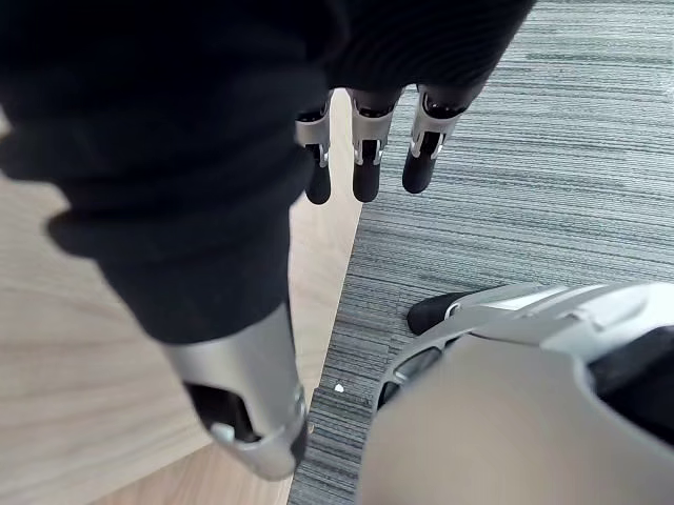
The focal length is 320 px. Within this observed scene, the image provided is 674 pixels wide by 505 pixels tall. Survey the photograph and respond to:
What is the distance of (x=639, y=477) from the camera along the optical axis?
69mm

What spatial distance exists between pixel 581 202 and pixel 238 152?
0.70 metres

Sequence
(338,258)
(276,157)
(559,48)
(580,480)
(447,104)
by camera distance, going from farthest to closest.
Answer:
(559,48), (338,258), (447,104), (580,480), (276,157)

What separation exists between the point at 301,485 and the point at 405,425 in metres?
0.58

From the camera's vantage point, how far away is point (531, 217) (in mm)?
581

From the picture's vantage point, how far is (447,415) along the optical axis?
0.10m

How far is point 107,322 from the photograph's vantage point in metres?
0.15

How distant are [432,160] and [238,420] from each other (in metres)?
0.15

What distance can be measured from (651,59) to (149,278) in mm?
933

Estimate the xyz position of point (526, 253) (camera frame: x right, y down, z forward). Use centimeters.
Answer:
(35.5, -2.0, 56.9)

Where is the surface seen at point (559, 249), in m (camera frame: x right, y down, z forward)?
(0.407, -0.025, 0.558)

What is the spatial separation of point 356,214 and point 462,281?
9.16 inches

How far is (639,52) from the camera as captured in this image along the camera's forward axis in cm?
59.7

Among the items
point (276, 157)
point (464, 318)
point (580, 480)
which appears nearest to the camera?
point (276, 157)

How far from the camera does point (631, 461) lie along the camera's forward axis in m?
0.07

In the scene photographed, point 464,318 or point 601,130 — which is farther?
point 601,130

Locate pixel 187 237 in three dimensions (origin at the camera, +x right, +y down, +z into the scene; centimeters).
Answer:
(-2.0, -0.4, 4.5)

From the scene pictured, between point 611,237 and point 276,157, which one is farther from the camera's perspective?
point 611,237

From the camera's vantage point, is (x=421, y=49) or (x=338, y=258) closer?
(x=421, y=49)

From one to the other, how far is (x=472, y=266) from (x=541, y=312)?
19.48 inches

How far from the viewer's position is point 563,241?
1.836ft

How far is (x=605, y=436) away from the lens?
0.08 meters

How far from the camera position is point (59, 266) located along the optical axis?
5.11 inches
